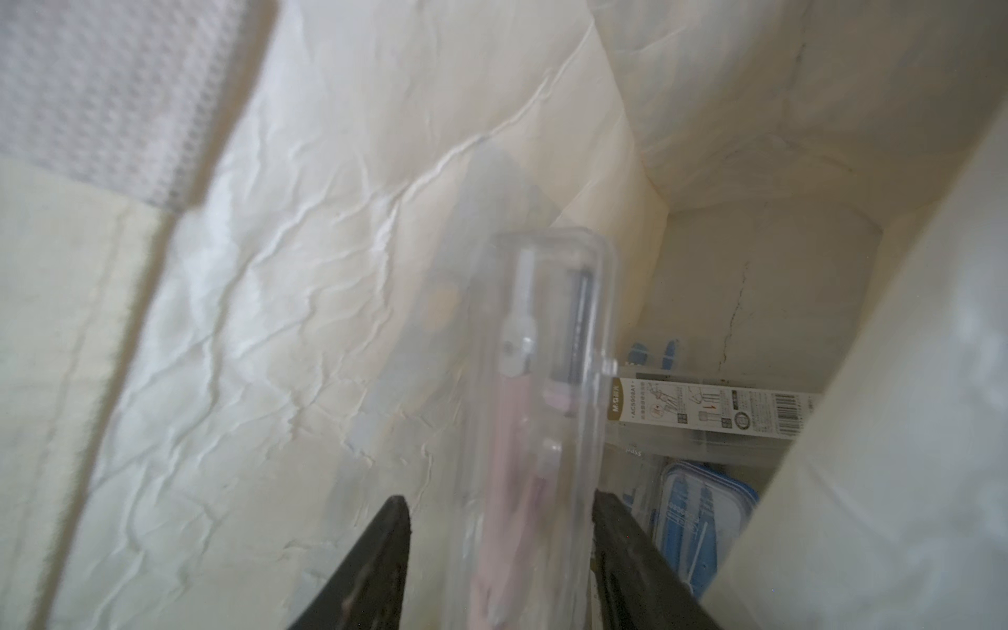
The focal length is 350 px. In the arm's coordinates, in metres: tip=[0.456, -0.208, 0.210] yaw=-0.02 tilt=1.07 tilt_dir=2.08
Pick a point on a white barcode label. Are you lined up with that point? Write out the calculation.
White barcode label: at (709, 409)
Spot straight below the gripper: (685, 490)
Offset right in the picture: about 0.020 m
Offset up in the picture: about 0.040 m
Picture right, in the arm's axes = (cos(yaw), sin(yaw)) = (cos(-0.02), sin(-0.02)) = (1.000, -0.020)
Picture up, in the arm's axes = (-sin(yaw), cos(yaw)) = (0.020, 1.000)
Move = offset right * picture right + offset up * picture up = 0.020 * (1.000, -0.020) + 0.040 * (0.020, 1.000) = (0.021, 0.040) m
Target = tip + move = (0.456, -0.208) + (0.021, 0.040) = (0.477, -0.168) m
Distance to move = sqrt(0.021^2 + 0.040^2) = 0.045 m
Lined up (within 0.02 m)? 0.045 >= 0.02, so no
